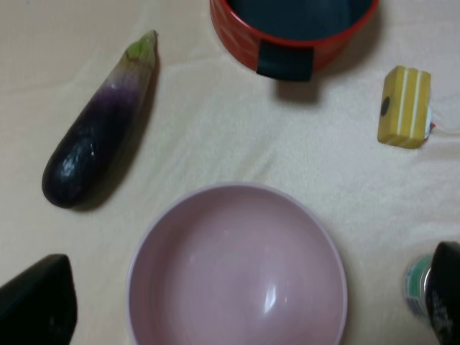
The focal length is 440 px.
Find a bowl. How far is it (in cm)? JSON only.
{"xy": [237, 266], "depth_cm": 36.1}
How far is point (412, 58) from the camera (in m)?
0.431
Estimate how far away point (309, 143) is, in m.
0.403
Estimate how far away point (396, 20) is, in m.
0.441
